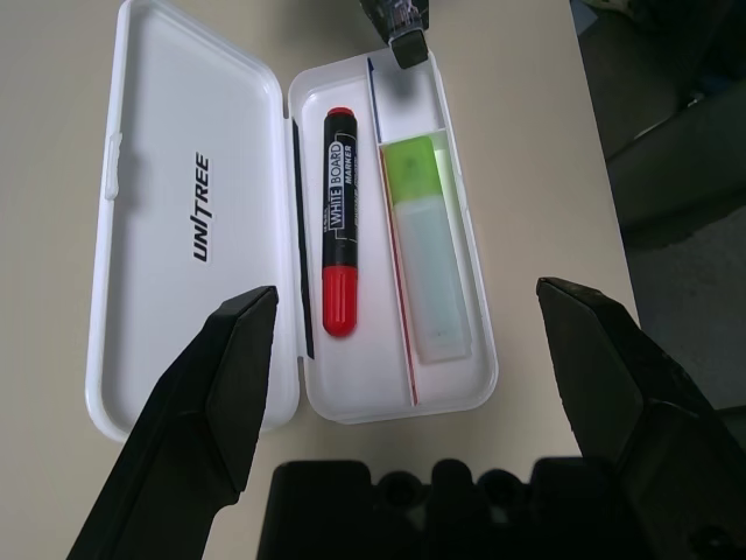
> If something struck the lid on its left as seen in the photo, would the lid move toward the middle or the edge of the frame?
the middle
> Is the lid closer to the image's right edge than to its left edge?
no
